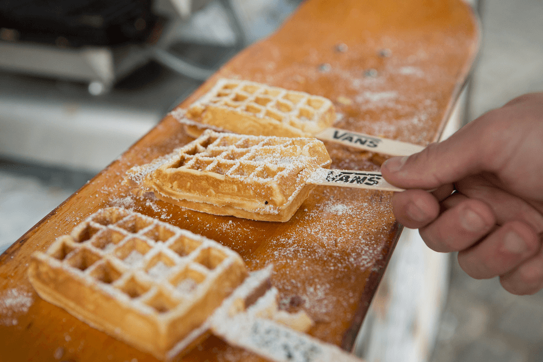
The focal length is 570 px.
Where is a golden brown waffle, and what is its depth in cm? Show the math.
Location: (138, 279)
Endpoints: (32, 262), (230, 292)
Span in the image = √((230 − 32)² + (292 − 262)²) = 200 px
Real span ≈ 10.5 cm
Distance from the camera = focal length × real span / span in the image = 570 × 10.5 / 200 = 29.9 cm
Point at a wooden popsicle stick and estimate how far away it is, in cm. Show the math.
Location: (323, 136)
Endpoints: (170, 113), (423, 149)
Span in the image = √((423 − 170)² + (149 − 113)²) = 256 px
Real span ≈ 18.5 cm
Distance from the camera = focal length × real span / span in the image = 570 × 18.5 / 256 = 41.2 cm
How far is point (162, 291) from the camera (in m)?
0.290
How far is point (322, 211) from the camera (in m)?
0.374
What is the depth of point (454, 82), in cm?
51.7
